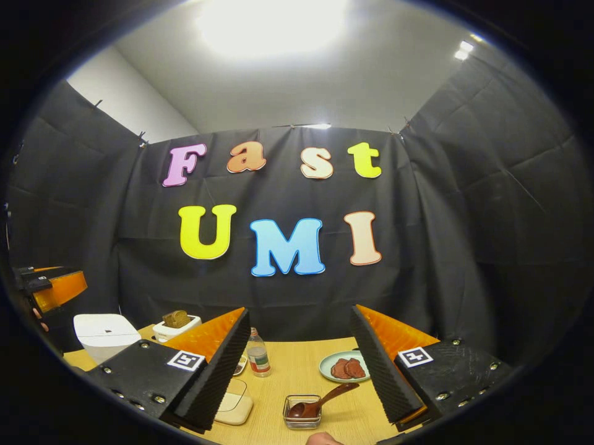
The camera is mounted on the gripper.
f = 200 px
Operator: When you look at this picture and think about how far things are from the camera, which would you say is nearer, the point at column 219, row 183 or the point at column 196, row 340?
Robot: The point at column 196, row 340.
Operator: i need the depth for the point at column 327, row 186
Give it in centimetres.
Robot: 110.3 centimetres.
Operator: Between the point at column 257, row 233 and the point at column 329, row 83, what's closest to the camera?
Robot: The point at column 257, row 233.
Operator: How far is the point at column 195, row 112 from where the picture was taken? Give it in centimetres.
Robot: 233.4 centimetres.
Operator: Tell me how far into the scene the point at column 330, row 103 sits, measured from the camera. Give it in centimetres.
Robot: 219.5 centimetres.
